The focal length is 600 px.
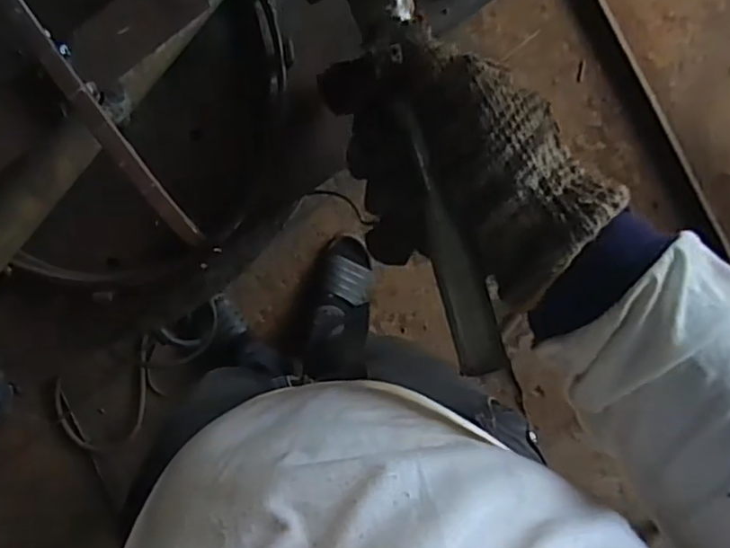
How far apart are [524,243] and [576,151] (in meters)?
1.13

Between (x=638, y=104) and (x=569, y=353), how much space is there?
3.748 ft

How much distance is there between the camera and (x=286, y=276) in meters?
1.23

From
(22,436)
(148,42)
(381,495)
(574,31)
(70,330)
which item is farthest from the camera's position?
(574,31)

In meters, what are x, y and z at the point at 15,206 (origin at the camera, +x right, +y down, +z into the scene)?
(-0.190, -0.038, 0.299)

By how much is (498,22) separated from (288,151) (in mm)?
1063

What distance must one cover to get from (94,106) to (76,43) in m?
0.03

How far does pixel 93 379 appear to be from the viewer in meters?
1.15

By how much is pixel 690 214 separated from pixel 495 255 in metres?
1.18

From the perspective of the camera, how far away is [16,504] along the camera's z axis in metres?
1.22

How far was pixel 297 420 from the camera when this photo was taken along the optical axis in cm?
29.7

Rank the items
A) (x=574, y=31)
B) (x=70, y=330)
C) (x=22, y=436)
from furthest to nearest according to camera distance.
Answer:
(x=574, y=31), (x=22, y=436), (x=70, y=330)

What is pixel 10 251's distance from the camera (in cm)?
31.5

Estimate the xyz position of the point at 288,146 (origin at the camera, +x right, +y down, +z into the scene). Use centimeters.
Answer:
(-5.2, -7.9, 38.6)

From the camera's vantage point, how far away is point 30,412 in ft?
3.73

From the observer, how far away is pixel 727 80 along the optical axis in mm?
1414

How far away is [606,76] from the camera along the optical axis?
1.33m

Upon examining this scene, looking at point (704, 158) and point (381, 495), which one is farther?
point (704, 158)

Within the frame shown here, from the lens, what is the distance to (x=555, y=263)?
0.30 meters

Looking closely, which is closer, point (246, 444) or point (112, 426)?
point (246, 444)

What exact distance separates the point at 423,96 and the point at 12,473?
4.350ft

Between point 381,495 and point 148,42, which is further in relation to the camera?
point 148,42

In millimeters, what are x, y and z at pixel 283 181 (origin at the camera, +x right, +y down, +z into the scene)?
(-55, -58, 389)
